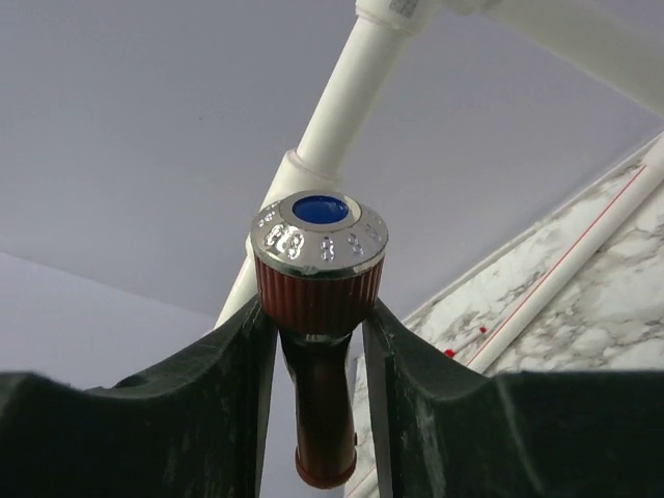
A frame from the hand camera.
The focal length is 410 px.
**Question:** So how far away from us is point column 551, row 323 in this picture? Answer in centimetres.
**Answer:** 50.8cm

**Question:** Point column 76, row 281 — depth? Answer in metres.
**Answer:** 0.876m

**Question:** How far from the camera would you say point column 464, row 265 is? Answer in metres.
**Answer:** 0.712m

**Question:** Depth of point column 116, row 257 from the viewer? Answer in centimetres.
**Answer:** 80.6cm

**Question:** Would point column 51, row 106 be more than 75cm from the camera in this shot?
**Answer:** No

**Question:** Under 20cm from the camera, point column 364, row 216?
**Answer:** Yes

